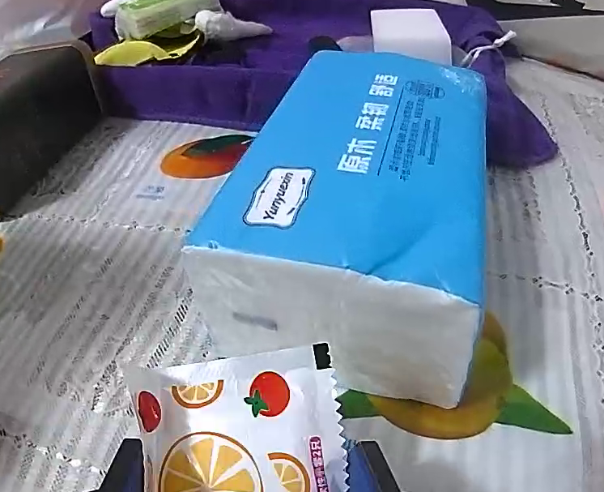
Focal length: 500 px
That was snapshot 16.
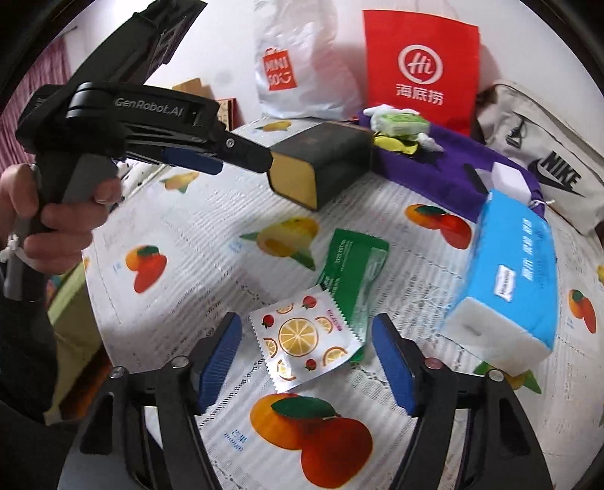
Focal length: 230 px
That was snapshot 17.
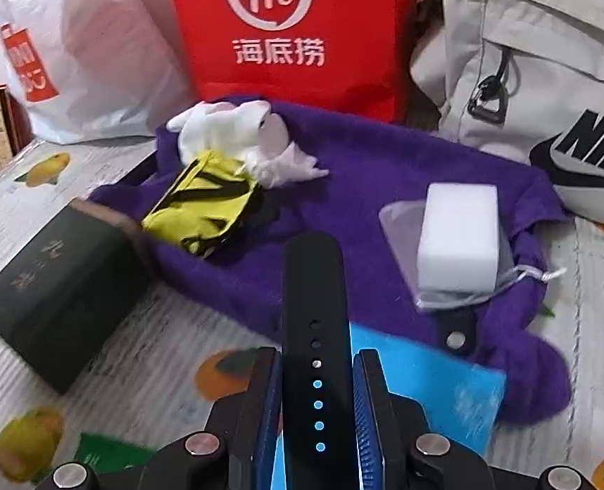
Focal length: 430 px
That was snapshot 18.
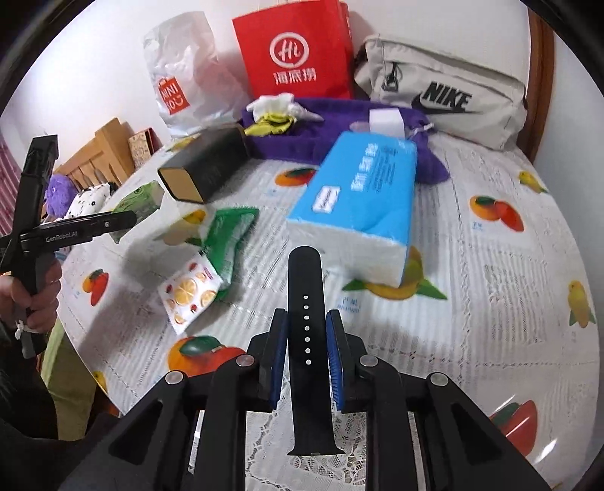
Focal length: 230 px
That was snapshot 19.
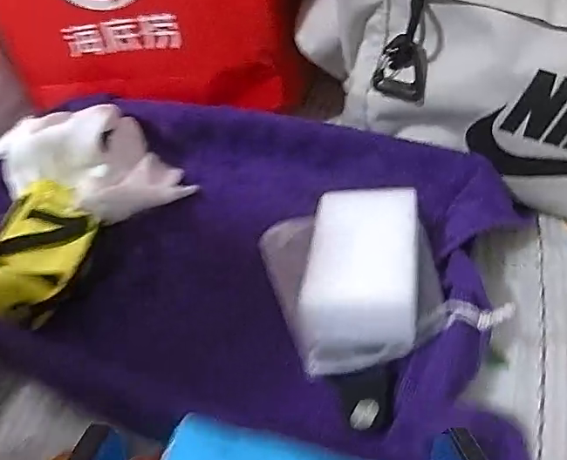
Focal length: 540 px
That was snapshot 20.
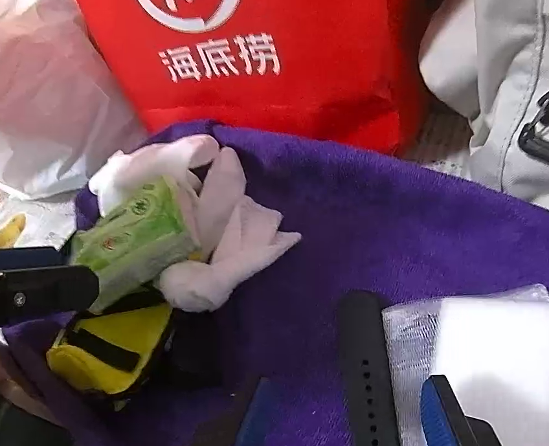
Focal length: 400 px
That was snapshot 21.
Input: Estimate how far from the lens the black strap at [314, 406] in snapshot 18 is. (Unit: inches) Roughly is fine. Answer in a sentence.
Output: The black strap at [314, 406] in snapshot 18 has a depth from the camera of 4 inches.
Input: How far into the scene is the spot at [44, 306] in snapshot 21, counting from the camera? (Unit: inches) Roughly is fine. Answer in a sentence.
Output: The estimated depth of the spot at [44, 306] in snapshot 21 from the camera is 6 inches.
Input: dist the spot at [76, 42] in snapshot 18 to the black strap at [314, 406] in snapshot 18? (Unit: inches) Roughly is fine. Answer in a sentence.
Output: In the real scene, the spot at [76, 42] in snapshot 18 and the black strap at [314, 406] in snapshot 18 are separated by 17 inches, point to point.
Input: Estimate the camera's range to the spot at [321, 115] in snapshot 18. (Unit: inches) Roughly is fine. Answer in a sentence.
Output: The estimated depth of the spot at [321, 115] in snapshot 18 from the camera is 16 inches.
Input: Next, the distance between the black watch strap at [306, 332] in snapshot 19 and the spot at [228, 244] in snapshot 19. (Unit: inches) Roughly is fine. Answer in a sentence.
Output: The 3D distance between the black watch strap at [306, 332] in snapshot 19 and the spot at [228, 244] in snapshot 19 comes to 6 inches.
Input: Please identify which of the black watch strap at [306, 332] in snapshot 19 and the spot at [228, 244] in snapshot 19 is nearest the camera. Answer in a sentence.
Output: In the comparison between the black watch strap at [306, 332] in snapshot 19 and the spot at [228, 244] in snapshot 19, the closer to the camera is the black watch strap at [306, 332] in snapshot 19.
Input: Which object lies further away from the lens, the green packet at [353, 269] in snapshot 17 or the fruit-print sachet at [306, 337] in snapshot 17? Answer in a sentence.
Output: Of the green packet at [353, 269] in snapshot 17 and the fruit-print sachet at [306, 337] in snapshot 17, the more remote from the camera is the green packet.
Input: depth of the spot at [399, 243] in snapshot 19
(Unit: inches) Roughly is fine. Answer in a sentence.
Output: The distance between the lens and the spot at [399, 243] in snapshot 19 is 6 inches.
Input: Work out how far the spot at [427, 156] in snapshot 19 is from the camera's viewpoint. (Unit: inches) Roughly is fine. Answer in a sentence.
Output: Looking through the camera, the spot at [427, 156] in snapshot 19 is about 10 inches away.
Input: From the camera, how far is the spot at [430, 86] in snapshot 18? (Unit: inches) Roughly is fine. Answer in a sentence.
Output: The picture puts the spot at [430, 86] in snapshot 18 at a depth of 15 inches.
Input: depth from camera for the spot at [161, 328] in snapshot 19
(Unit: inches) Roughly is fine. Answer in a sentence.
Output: Measured from the camera, the spot at [161, 328] in snapshot 19 is 7 inches away.
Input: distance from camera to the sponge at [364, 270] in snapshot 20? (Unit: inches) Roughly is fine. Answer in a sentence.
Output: The sponge at [364, 270] in snapshot 20 lies at roughly 9 inches from the camera.
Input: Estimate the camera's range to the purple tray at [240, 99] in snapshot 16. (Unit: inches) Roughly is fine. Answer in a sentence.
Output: From where the picture was taken, the purple tray at [240, 99] in snapshot 16 is about 11 inches away.
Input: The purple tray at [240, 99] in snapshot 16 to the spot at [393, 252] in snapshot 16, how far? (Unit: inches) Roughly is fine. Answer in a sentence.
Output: Between the purple tray at [240, 99] in snapshot 16 and the spot at [393, 252] in snapshot 16, the distance is 7 inches.
